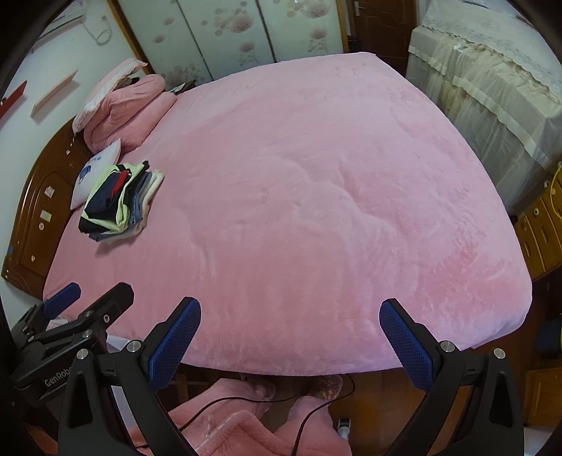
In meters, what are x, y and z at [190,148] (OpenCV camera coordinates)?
(-0.442, -0.422, 0.907)

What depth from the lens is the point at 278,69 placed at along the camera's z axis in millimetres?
1287

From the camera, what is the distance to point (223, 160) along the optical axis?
801mm

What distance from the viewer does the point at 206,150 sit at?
867 mm

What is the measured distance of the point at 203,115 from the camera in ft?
3.541

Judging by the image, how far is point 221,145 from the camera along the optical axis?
33.85 inches

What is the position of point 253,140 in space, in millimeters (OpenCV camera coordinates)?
(-123, -403, 830)

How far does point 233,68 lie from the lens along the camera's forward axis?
223.7 cm

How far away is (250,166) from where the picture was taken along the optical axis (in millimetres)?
744

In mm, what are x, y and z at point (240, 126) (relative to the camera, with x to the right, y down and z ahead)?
(-200, -521, 910)

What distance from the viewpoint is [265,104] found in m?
0.981

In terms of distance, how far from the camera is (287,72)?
4.021ft
